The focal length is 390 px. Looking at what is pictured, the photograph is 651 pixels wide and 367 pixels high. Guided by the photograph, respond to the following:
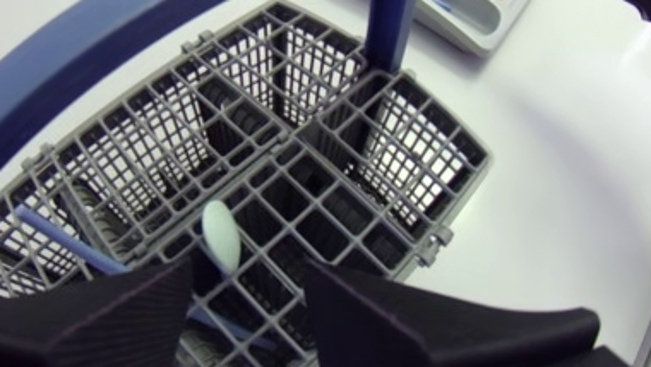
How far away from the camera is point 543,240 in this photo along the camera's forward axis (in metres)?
0.290

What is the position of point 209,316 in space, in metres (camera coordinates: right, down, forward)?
(-0.041, 0.049, 0.131)

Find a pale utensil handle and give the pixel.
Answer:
(218, 239)

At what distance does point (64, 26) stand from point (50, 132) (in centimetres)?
30.0

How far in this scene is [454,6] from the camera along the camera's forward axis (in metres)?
0.400

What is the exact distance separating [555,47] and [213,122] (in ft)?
1.460

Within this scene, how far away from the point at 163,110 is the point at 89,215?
0.060 meters

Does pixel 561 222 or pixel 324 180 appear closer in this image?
pixel 324 180

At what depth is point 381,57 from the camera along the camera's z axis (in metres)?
0.180

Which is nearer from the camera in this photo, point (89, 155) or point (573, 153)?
point (89, 155)

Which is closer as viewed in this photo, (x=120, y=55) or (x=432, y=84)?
(x=120, y=55)

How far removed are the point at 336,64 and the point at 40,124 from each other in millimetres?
147

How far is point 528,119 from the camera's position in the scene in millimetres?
345

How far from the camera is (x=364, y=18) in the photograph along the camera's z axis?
0.378m

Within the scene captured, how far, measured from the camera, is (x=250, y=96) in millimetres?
168

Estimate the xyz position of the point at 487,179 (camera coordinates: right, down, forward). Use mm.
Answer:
(138, -2, 309)

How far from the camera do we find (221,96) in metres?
0.178

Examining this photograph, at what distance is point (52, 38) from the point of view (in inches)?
2.09
